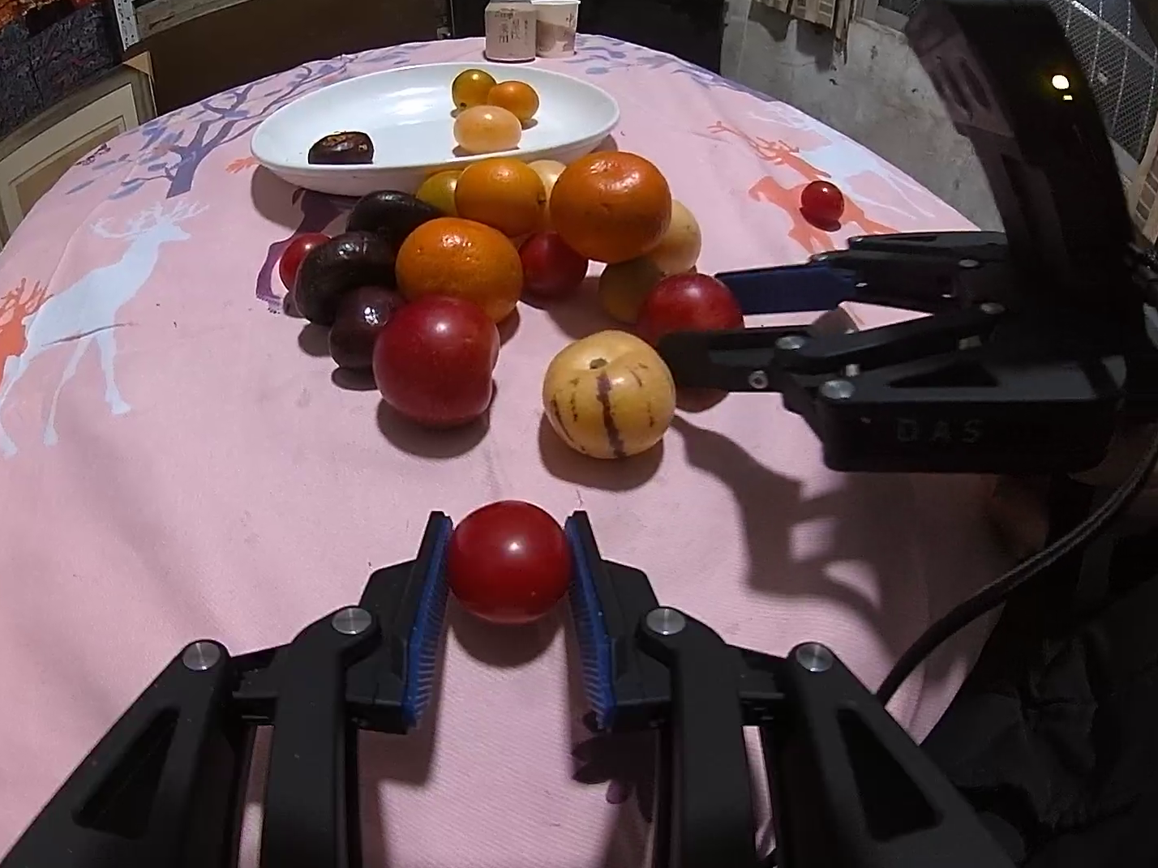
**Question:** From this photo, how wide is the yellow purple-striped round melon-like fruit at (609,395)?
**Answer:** 37 mm

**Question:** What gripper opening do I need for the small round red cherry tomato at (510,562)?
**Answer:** 26 mm

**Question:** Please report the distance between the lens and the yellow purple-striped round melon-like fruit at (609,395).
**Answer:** 133 mm

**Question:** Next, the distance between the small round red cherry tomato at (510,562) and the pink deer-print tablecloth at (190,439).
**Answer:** 130 mm

